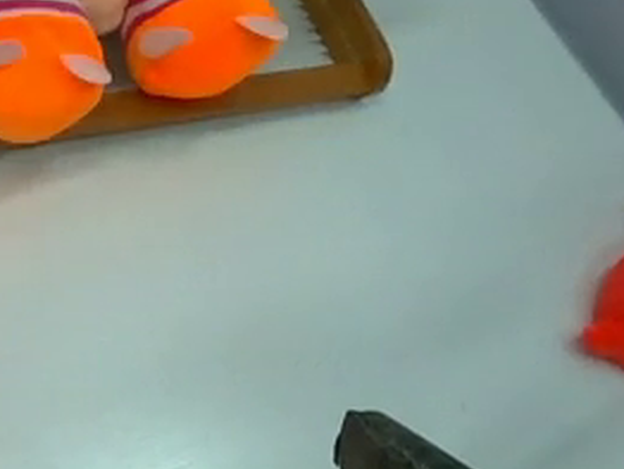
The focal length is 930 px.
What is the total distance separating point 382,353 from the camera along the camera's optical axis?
553 millimetres

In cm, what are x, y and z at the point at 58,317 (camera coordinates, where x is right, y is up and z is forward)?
(-13.1, -4.3, 46.7)

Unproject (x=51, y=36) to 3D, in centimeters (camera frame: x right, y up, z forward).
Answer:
(-12.2, 9.3, 43.4)

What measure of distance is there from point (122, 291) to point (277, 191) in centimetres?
12.9

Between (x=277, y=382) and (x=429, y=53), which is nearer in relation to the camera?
(x=277, y=382)

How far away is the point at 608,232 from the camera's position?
2.297ft

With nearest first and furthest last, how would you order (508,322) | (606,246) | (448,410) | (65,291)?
(65,291)
(448,410)
(508,322)
(606,246)

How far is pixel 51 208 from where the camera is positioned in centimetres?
49.9

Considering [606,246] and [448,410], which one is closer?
[448,410]

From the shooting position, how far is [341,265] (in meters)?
0.573

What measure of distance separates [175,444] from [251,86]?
230mm

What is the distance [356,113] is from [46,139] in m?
0.243

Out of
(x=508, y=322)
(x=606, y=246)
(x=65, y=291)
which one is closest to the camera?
(x=65, y=291)

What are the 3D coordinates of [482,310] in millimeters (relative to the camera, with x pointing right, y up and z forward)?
(104, -49, 607)

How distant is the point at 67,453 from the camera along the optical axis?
434 millimetres

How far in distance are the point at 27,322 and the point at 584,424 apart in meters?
0.347

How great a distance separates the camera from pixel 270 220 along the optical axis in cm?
56.5

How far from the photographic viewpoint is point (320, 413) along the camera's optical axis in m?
0.514

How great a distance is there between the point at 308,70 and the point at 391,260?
0.430ft

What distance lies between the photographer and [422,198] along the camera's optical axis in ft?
2.077

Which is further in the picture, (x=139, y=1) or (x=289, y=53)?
(x=289, y=53)

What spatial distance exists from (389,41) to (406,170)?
0.363 ft

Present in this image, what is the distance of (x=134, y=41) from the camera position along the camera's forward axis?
0.497 meters
